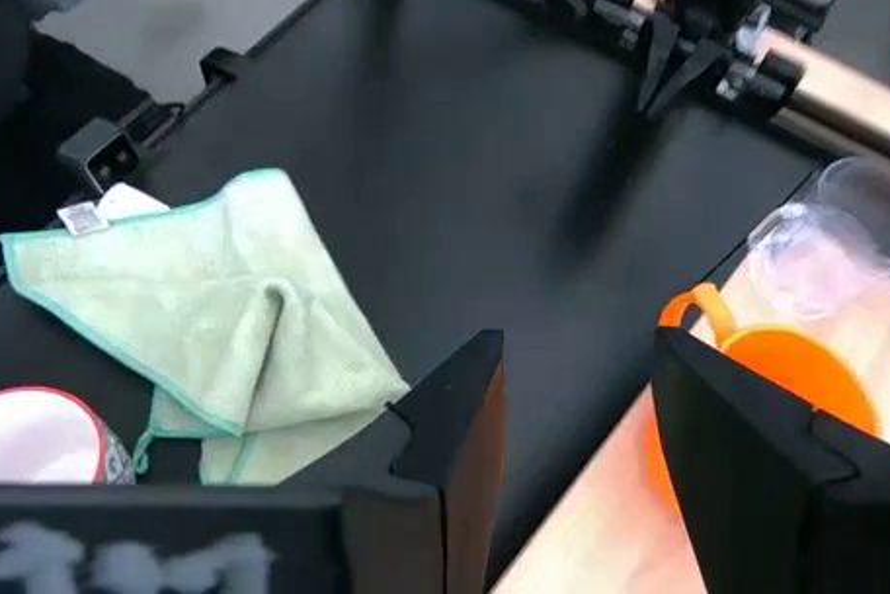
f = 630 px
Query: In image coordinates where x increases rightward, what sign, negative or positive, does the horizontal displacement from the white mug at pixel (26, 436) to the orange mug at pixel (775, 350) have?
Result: positive
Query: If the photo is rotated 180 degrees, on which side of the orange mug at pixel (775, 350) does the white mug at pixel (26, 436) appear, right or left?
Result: right
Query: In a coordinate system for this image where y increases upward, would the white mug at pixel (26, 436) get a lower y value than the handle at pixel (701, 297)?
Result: yes
